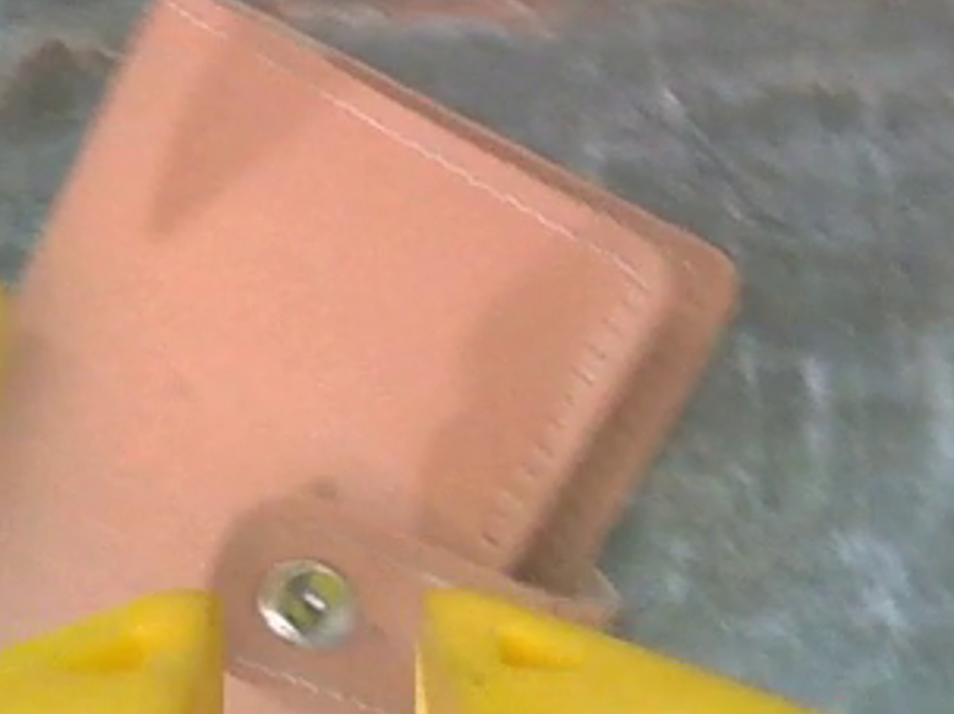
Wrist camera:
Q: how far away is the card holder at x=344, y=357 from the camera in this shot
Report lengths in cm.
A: 14.0 cm
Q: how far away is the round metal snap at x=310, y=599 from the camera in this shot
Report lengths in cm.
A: 13.7 cm
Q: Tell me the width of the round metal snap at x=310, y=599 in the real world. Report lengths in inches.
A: 0.4 in
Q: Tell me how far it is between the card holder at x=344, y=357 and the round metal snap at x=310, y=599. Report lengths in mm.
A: 27 mm
